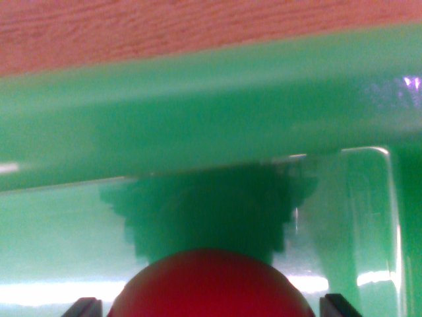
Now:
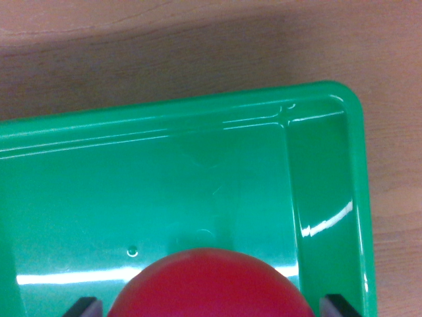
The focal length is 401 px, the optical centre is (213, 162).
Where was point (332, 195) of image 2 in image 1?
out of view
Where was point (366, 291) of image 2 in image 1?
out of view
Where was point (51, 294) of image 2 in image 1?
out of view
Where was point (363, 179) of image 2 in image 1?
out of view
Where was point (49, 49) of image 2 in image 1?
out of view
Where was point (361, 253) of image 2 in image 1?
out of view
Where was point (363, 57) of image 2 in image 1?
out of view
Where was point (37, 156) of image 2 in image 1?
out of view
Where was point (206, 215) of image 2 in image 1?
out of view
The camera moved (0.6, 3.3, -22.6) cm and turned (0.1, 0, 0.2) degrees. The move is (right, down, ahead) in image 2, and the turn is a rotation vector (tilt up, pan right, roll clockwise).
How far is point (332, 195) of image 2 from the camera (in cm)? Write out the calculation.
In image 1: out of view, so can't triangulate
Depth ≈ 32.2 cm
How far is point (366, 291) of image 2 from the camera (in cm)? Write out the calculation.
In image 1: out of view, so can't triangulate
Depth ≈ 29.8 cm
